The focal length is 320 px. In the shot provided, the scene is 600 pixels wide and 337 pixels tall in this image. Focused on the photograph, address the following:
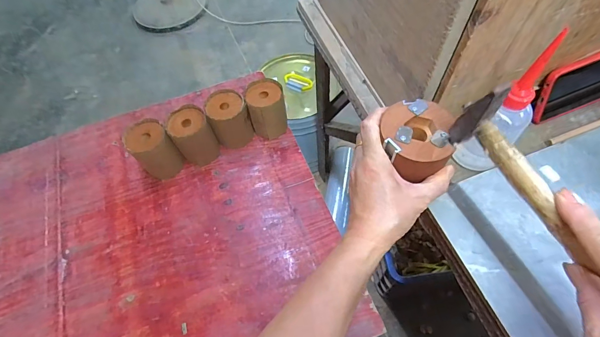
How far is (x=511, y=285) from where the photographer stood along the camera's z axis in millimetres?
331

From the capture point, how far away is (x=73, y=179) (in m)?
0.697

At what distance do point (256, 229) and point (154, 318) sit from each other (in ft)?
0.765

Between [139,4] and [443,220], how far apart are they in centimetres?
164.0

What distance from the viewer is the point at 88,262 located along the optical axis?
0.618 metres

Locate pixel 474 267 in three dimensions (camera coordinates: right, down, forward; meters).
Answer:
(0.185, 0.105, 0.342)

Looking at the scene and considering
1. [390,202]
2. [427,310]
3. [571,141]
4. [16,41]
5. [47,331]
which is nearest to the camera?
[390,202]

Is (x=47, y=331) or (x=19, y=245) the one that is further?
(x=19, y=245)

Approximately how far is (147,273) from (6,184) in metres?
0.376

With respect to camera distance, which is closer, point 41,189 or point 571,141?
point 571,141

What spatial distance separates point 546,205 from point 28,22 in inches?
77.48

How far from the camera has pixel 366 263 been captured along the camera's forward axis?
0.306m

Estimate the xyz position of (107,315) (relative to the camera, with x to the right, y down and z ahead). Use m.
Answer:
(-0.340, 0.260, 0.570)

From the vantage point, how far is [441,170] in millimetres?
333

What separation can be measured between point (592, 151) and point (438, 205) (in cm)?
20.8

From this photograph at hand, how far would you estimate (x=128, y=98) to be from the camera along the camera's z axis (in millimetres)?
1276

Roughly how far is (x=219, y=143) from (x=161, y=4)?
1.119m

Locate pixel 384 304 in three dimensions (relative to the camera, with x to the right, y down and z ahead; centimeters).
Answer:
(24.7, 39.6, 93.6)

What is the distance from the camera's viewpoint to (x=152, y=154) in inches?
23.97

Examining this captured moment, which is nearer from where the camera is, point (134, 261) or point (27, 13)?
point (134, 261)

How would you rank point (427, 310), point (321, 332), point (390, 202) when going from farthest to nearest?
point (427, 310)
point (390, 202)
point (321, 332)

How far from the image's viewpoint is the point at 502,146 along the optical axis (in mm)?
263

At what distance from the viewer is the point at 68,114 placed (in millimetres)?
1255
